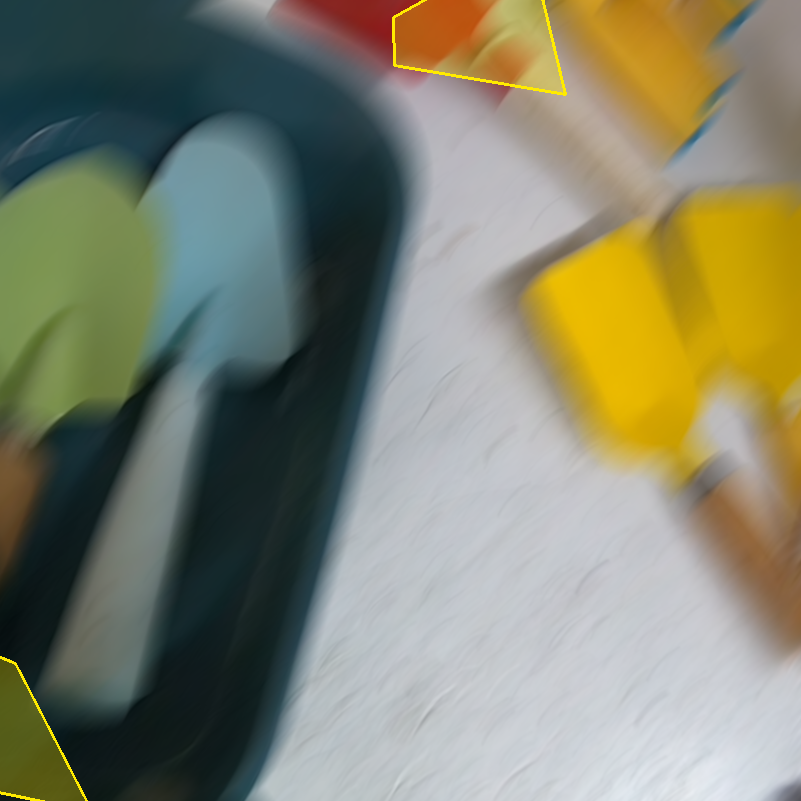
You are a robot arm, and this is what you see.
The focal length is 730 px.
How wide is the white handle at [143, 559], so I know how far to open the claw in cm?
2.3 cm.
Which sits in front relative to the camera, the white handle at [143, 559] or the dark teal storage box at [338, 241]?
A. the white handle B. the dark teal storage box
A.
